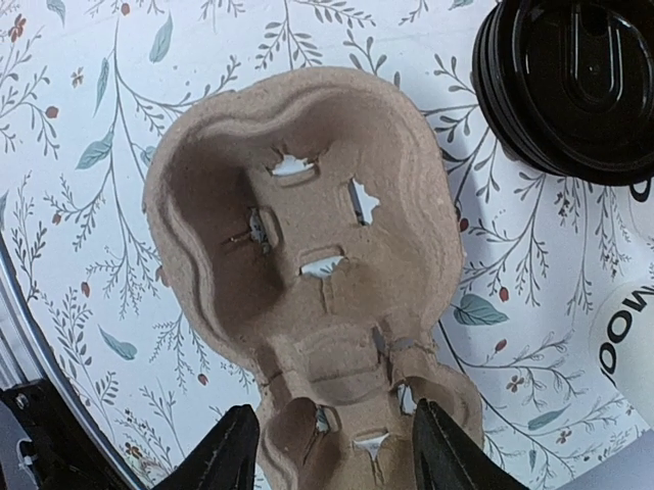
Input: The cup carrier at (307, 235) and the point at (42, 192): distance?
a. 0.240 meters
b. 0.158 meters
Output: b
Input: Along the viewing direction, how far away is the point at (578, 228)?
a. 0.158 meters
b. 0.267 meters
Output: a
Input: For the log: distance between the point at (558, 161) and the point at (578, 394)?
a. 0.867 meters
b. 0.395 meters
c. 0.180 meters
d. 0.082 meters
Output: c
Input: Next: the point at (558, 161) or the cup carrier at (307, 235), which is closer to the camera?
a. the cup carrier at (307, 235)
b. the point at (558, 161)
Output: b
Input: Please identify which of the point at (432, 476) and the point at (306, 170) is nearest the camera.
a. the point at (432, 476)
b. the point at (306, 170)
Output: a
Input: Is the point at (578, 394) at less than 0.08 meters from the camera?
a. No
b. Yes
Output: a
